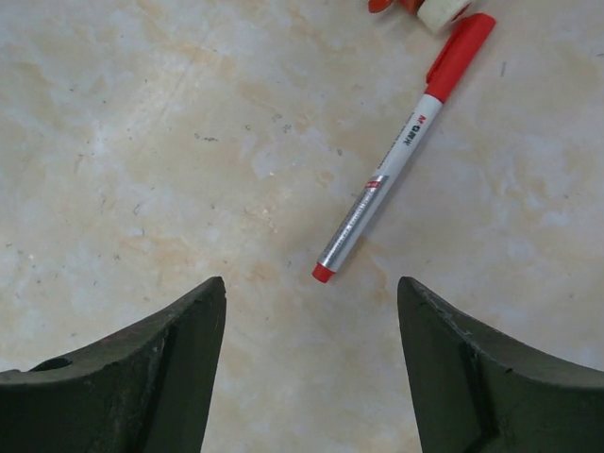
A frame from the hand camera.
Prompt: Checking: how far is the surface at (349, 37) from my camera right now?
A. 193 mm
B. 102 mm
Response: A.

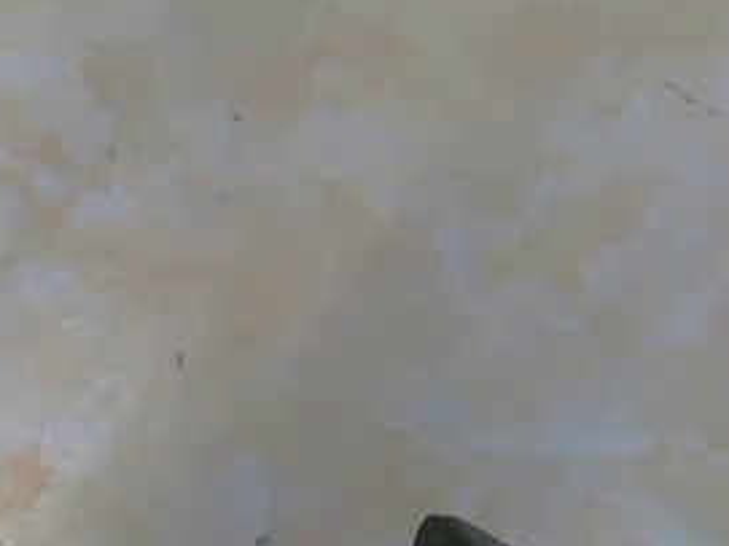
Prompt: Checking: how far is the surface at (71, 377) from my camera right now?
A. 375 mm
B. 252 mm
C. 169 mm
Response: B.

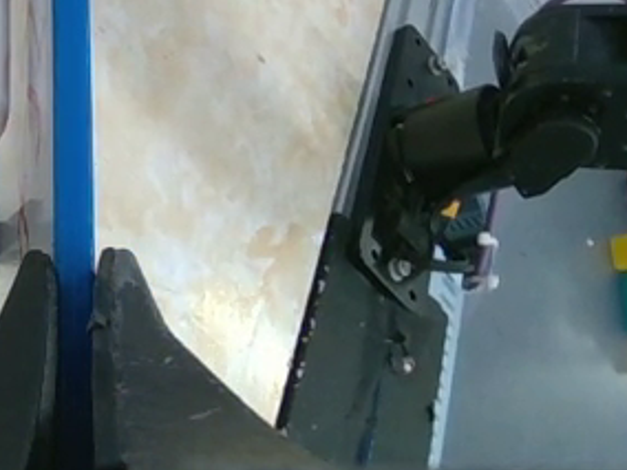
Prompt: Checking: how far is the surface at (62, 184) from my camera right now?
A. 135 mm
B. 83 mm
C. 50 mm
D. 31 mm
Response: A.

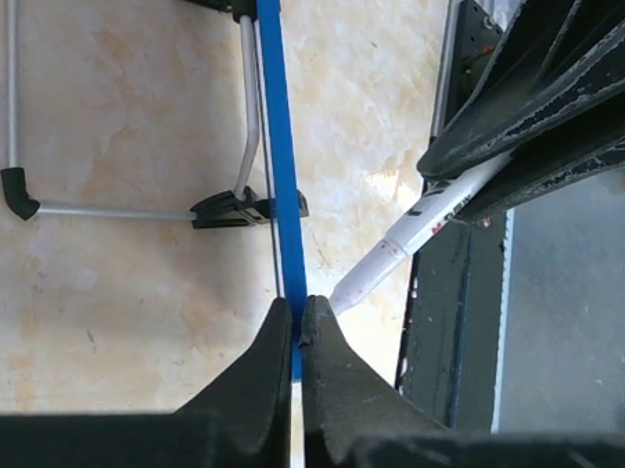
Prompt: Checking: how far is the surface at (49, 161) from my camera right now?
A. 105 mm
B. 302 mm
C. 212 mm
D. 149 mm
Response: B.

